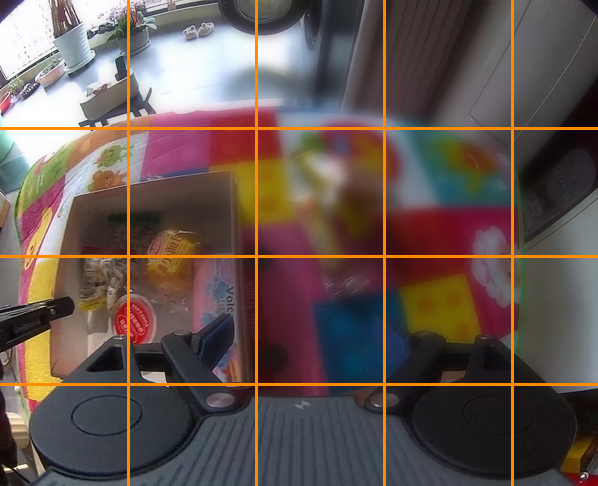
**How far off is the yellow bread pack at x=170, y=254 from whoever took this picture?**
24.7 cm

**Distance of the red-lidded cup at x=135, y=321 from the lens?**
23.7 cm

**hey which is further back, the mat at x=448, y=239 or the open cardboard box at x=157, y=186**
The mat

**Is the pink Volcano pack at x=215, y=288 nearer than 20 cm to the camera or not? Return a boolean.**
False

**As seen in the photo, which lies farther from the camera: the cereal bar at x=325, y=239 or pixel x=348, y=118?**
Pixel x=348, y=118

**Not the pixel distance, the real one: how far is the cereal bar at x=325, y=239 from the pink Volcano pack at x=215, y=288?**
12.0 cm

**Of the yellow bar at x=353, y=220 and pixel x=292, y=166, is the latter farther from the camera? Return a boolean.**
True

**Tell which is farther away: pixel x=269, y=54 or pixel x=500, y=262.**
Pixel x=269, y=54

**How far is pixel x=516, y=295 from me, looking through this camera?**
30.1 cm

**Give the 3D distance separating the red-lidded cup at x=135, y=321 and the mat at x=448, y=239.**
37.8 cm

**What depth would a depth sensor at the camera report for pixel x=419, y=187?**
35.3 cm

